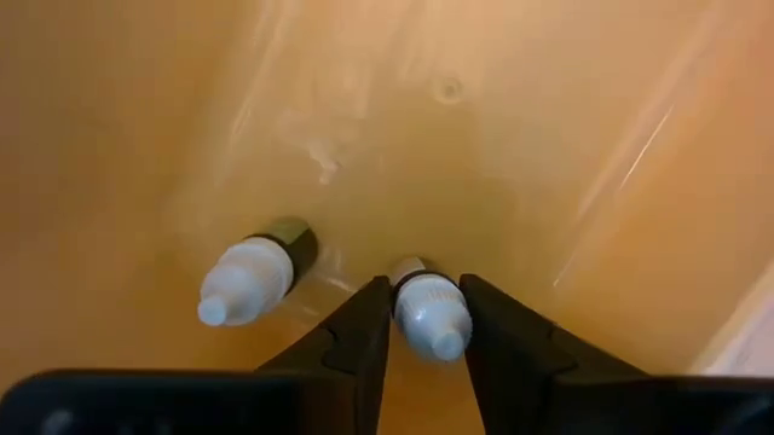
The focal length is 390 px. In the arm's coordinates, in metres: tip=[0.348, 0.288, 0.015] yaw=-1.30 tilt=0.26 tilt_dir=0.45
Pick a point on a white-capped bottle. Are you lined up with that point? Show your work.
White-capped bottle: at (431, 319)
Going straight down, the gripper lands at: (426, 289)
Offset right in the image: about 0.000 m
Offset up in the image: about 0.000 m
Image right, in the arm's axes = (cos(yaw), sin(yaw)) = (cos(-1.30), sin(-1.30)) = (0.267, -0.964)
Image up, in the arm's axes = (-sin(yaw), cos(yaw)) = (0.964, 0.267)
Move = offset right * image right + offset up * image up = 0.000 * (0.267, -0.964) + 0.000 * (0.964, 0.267) = (0.000, 0.000) m
Target = tip + move = (0.348, 0.288) + (0.000, 0.000) = (0.348, 0.288) m
Length of the move = sqrt(0.000^2 + 0.000^2) = 0.000 m
Lined up (within 0.02 m)? 0.000 < 0.02, so yes
